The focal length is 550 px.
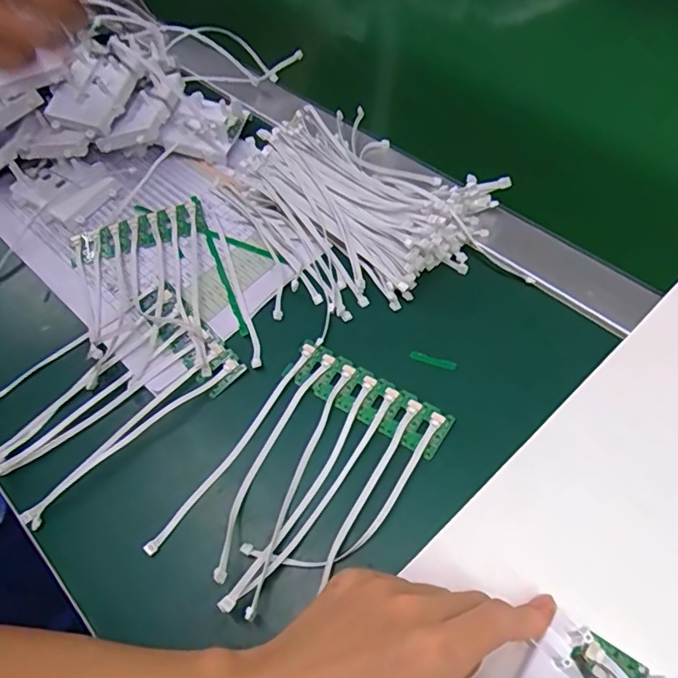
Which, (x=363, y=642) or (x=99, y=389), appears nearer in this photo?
(x=363, y=642)

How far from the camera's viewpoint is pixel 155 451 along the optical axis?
0.348 m

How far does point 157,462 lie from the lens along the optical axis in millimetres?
343

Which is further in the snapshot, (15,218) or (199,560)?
(15,218)

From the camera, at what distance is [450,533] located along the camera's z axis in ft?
1.012

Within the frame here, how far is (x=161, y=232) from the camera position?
1.443 ft

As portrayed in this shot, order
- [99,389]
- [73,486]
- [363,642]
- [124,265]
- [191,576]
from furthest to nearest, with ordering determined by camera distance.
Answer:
[124,265], [99,389], [73,486], [191,576], [363,642]

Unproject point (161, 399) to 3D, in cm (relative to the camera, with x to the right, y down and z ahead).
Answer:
(-11.9, 4.1, 36.3)

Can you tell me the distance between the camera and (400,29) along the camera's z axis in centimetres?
93.7

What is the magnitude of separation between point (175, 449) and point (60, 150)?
0.285 meters

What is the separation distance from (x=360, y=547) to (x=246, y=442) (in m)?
0.097

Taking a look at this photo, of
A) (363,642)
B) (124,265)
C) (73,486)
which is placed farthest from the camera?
(124,265)

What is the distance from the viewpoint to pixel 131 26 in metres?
0.567

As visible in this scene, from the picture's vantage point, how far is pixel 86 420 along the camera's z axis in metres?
0.361

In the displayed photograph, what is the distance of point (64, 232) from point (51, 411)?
0.165m

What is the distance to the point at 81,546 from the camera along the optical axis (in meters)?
0.316

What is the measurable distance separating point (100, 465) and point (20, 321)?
0.151 metres

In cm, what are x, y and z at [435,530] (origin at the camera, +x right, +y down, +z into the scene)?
(5.4, 10.8, 30.9)

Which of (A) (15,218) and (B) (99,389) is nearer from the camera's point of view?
(B) (99,389)

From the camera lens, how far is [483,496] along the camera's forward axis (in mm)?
318

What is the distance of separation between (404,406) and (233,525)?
0.125m

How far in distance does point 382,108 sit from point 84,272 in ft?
2.421

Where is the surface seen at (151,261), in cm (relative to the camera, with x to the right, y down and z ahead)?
(-14.7, -6.0, 42.8)
